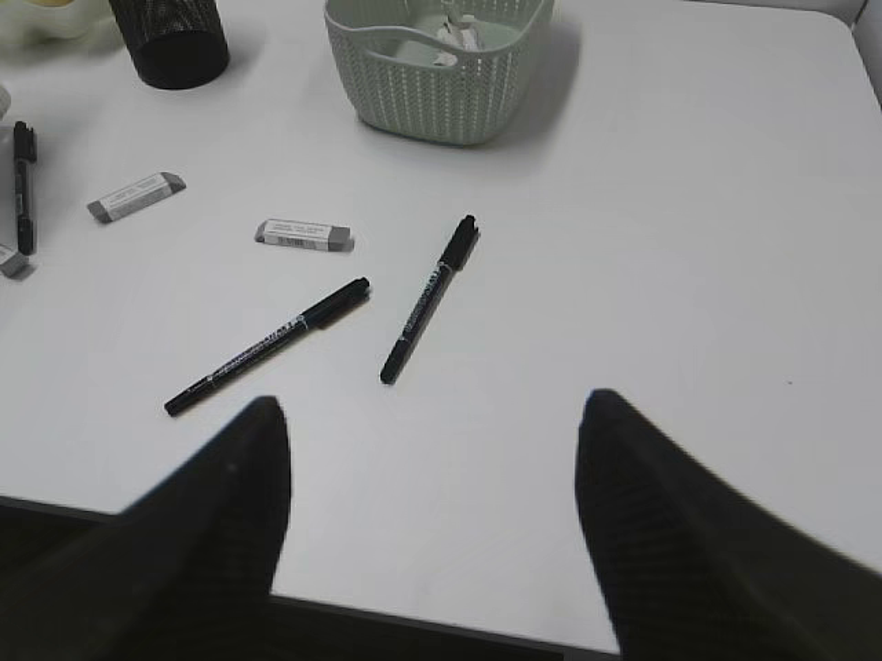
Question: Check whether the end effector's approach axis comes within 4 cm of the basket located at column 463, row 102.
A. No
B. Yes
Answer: B

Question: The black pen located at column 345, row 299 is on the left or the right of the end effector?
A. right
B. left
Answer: B

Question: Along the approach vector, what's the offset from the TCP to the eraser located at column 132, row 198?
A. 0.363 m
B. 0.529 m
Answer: A

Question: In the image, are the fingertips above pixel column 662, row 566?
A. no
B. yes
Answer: B

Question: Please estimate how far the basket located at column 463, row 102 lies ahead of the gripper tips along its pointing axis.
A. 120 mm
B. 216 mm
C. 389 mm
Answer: C

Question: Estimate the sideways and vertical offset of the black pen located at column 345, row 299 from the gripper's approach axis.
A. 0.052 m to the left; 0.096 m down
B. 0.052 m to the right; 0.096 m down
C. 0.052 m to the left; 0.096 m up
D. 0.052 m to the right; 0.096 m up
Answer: A

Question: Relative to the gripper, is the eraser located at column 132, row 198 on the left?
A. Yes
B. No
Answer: A

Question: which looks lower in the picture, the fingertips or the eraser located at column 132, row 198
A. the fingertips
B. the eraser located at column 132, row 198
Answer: A

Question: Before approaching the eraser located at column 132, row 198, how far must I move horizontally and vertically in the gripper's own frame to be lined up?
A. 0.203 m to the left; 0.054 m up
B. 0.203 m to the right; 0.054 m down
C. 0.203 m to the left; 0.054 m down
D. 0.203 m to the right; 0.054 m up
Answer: C

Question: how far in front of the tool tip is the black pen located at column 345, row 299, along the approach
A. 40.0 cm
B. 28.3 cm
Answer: B

